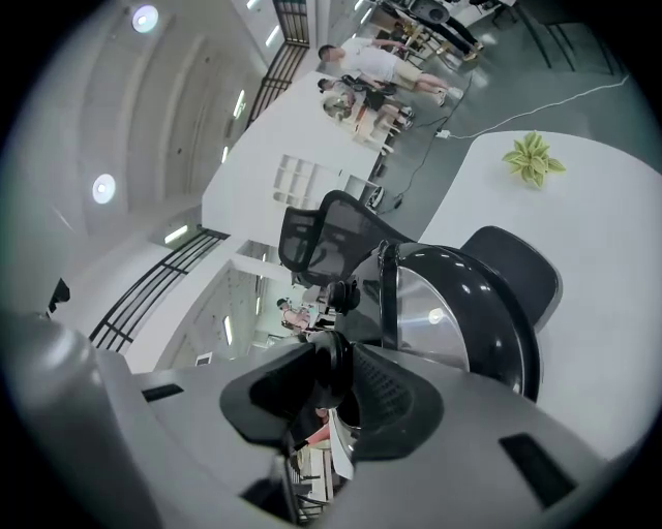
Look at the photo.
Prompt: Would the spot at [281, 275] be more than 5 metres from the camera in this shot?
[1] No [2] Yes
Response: 1

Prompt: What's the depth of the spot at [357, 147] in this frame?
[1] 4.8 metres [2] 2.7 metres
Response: 2

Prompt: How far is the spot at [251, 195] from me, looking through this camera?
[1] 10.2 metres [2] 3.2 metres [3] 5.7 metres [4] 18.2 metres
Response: 2

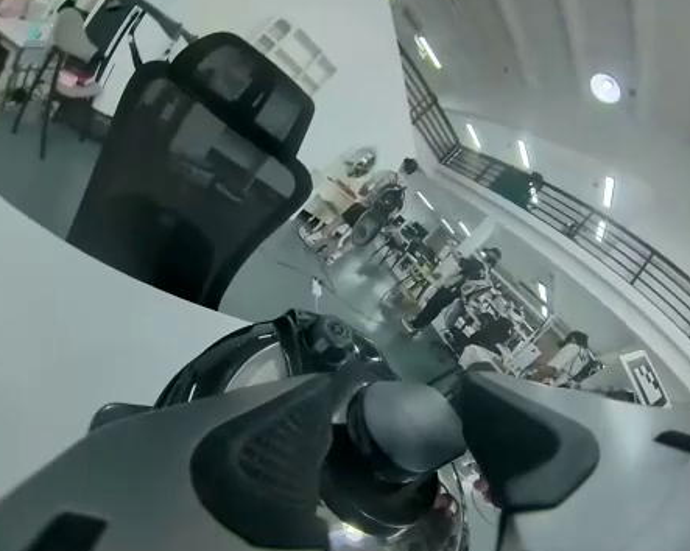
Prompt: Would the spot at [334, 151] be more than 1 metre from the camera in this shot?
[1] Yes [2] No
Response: 1

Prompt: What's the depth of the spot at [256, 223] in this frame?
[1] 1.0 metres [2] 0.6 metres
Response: 2

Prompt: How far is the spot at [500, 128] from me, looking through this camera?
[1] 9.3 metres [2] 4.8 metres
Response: 2

